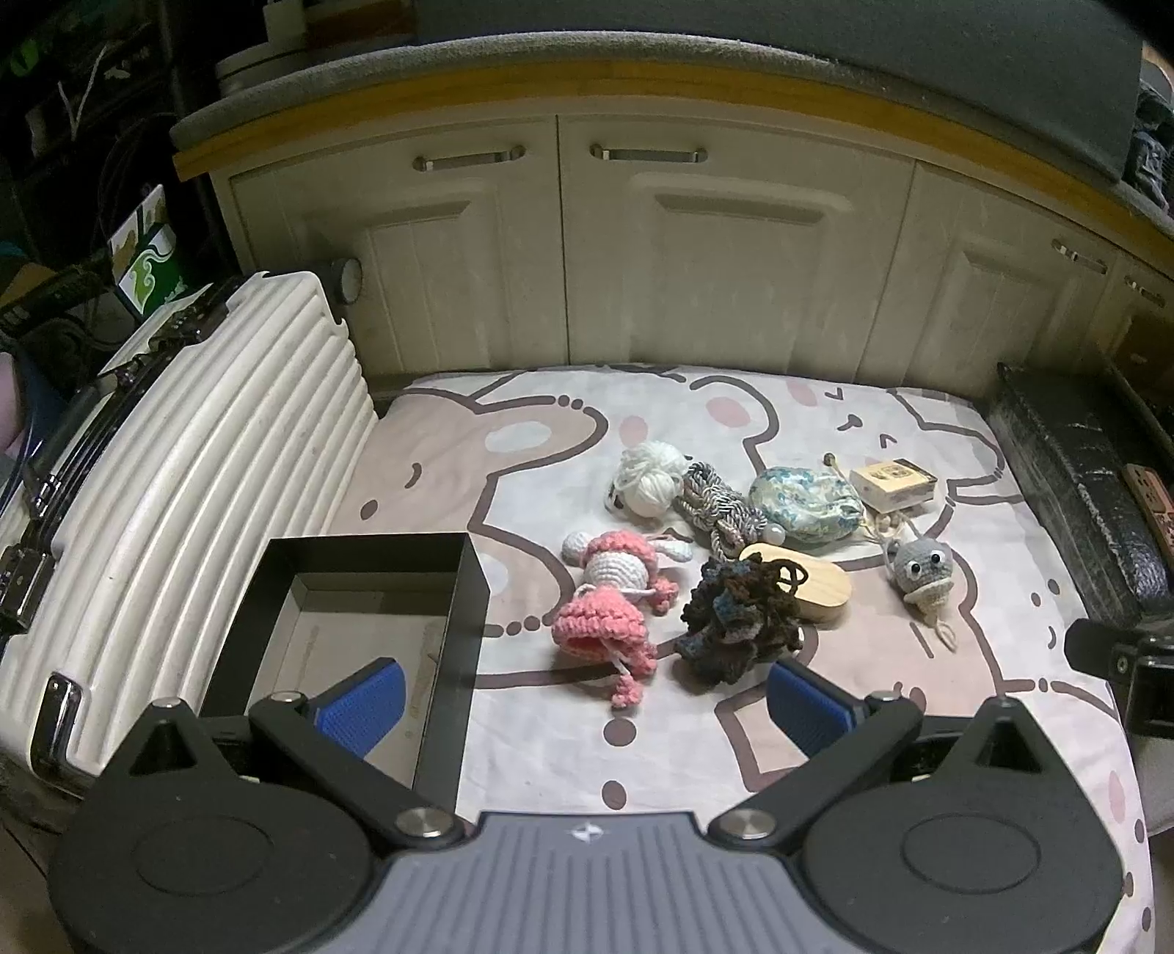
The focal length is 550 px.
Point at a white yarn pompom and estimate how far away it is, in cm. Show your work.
Pixel: (646, 485)
Edges: (636, 516), (661, 442)
Size in the image = sqrt((661 - 636)**2 + (516 - 442)**2) = 78 px
Actual size ~ 6.3 cm
Depth = focal length * actual size / size in the image = 550 * 6.3 / 78 = 44.4 cm
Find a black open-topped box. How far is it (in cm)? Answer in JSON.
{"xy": [328, 610], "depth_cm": 40.9}
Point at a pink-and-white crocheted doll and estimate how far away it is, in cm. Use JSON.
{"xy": [601, 627], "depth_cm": 34.0}
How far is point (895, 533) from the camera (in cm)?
43.3
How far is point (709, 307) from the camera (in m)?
0.542
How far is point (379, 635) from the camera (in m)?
0.391
